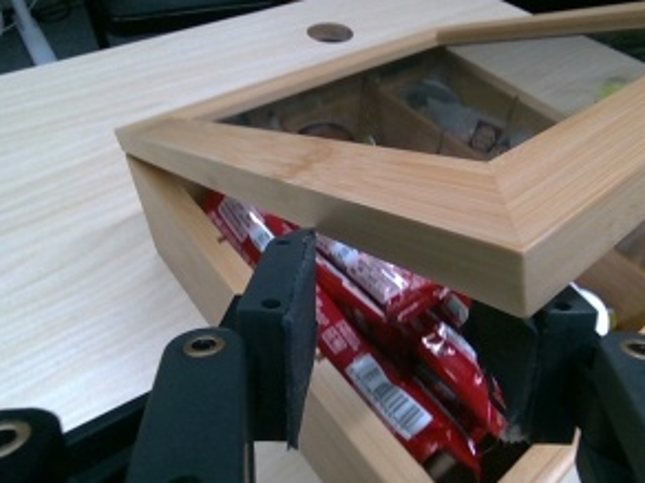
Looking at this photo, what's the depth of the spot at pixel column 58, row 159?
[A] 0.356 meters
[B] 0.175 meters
A

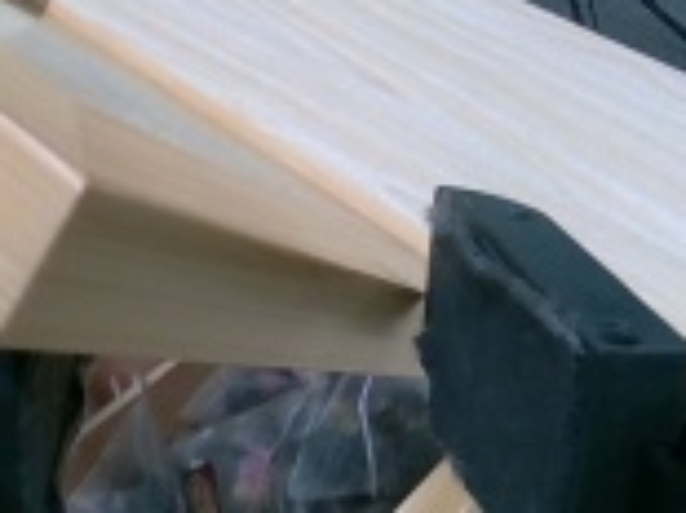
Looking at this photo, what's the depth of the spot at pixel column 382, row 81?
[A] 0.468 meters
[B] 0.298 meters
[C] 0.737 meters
A

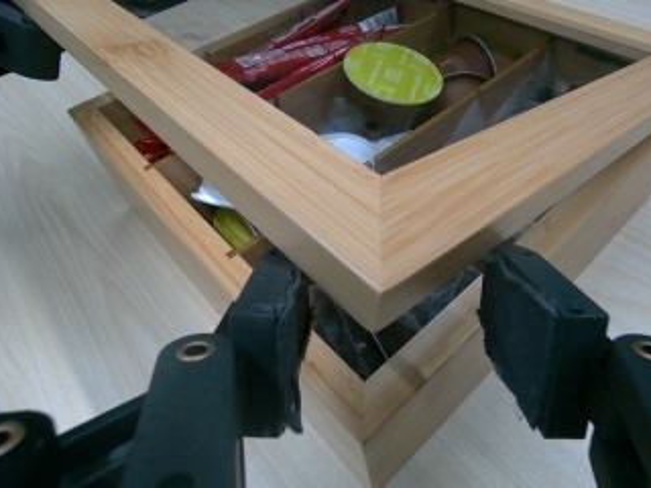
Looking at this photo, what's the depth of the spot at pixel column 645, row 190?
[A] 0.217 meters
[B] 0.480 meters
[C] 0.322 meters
A

